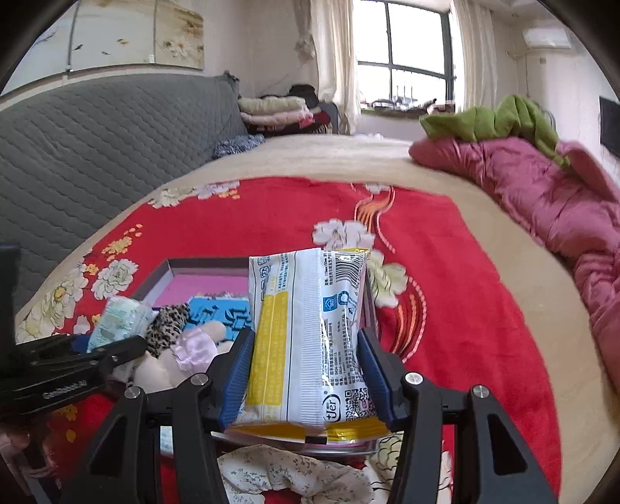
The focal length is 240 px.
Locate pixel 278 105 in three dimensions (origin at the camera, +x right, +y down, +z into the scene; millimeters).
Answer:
(-217, -1230, 1443)

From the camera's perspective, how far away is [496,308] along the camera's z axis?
0.234 metres

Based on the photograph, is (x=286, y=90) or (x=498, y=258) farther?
(x=286, y=90)

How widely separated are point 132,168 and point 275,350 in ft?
3.037

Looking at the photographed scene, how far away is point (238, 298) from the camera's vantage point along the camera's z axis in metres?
0.290

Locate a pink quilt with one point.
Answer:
(543, 194)

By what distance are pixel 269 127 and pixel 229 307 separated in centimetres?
171.0

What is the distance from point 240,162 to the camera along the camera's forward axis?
0.910 metres

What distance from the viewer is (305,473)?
0.335 ft

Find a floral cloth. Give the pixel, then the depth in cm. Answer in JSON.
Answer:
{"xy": [279, 473], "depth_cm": 10.1}

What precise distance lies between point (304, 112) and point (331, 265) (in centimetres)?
181.3

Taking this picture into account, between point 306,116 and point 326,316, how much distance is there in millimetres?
1836

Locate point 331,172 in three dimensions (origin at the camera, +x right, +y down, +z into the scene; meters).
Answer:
(0.076, -0.315, 0.710)

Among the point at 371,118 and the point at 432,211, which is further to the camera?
the point at 371,118

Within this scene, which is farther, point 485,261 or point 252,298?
point 485,261

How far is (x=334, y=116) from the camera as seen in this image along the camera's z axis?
81.38 inches

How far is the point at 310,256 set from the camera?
0.130 m

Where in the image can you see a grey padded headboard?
(97, 135)

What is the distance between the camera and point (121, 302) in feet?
0.553

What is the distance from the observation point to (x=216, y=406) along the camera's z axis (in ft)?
0.213
